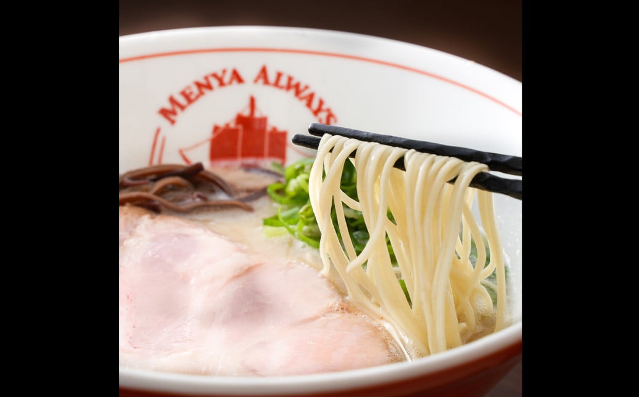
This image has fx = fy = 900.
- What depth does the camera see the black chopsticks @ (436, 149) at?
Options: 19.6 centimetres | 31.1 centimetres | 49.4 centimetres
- 31.1 centimetres
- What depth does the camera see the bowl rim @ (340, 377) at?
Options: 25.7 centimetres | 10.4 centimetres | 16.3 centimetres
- 25.7 centimetres
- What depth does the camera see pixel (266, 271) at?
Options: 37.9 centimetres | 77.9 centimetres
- 37.9 centimetres
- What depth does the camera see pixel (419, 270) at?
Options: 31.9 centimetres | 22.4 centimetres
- 31.9 centimetres
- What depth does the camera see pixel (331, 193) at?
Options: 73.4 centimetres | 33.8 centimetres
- 33.8 centimetres
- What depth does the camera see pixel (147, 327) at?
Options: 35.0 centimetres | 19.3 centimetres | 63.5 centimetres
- 35.0 centimetres
